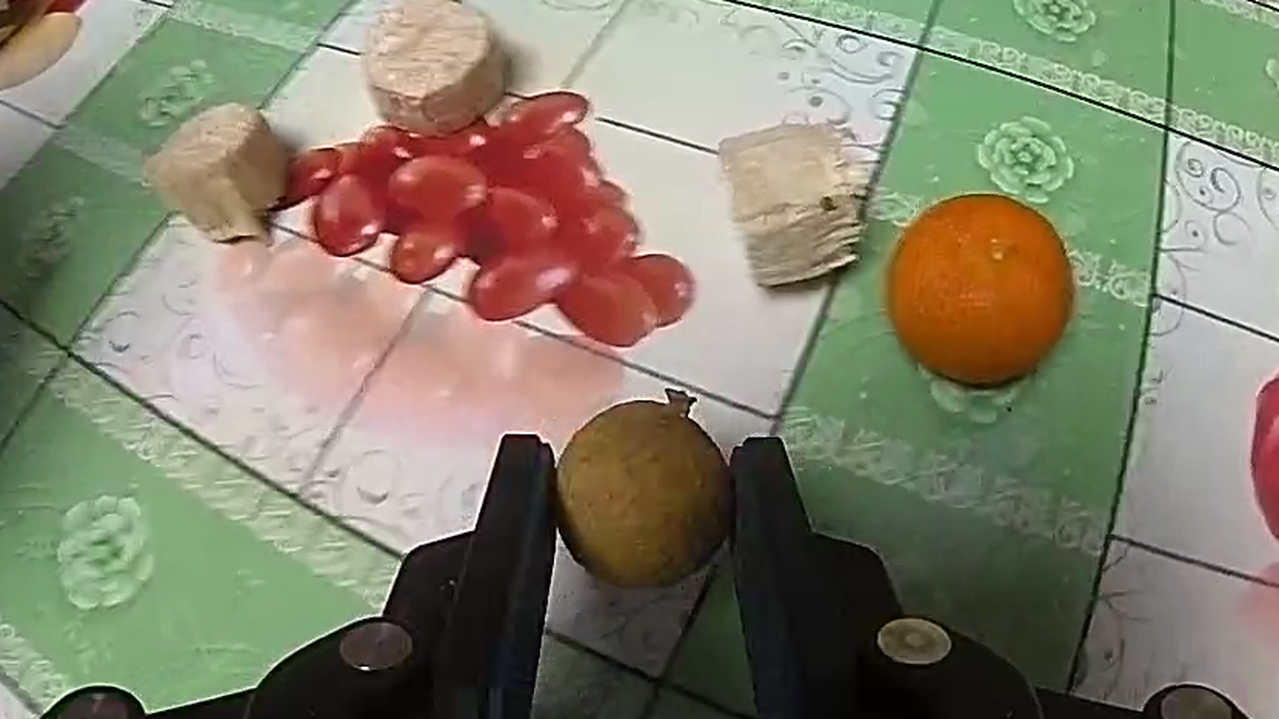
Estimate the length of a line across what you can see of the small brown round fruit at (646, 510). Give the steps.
Real size ≈ 2.4 cm
Endpoints: (623, 402), (663, 588)
Size in pixels = √((663 − 623)² + (588 − 402)²) = 190 px
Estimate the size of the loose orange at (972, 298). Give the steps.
Real size ≈ 3.1 cm
Endpoints: (933, 373), (1024, 203)
Size in pixels = √((1024 − 933)² + (373 − 203)²) = 193 px
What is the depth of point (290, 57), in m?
0.22
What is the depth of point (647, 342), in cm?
16.2
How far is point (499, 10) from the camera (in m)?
0.22
